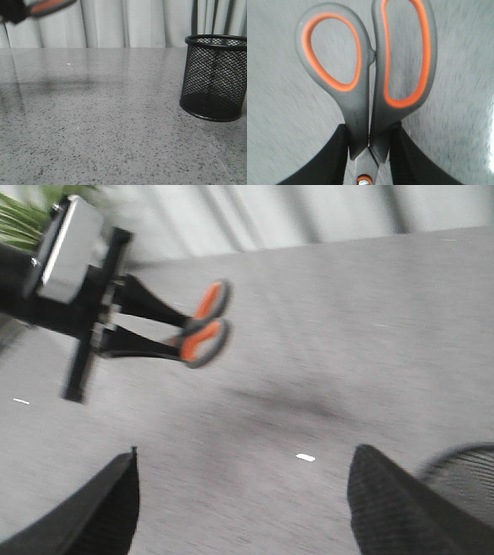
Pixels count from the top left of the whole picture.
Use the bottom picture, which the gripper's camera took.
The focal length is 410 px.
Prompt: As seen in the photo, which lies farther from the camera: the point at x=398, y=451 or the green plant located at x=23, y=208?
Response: the green plant located at x=23, y=208

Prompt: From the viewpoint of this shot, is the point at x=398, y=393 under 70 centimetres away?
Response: yep

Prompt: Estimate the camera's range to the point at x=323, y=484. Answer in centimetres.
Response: 36.8 centimetres

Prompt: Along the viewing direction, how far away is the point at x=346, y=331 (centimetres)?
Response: 51.2 centimetres

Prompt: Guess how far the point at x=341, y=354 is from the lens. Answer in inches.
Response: 19.0 inches

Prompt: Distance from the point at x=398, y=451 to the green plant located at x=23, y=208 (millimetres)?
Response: 934 millimetres

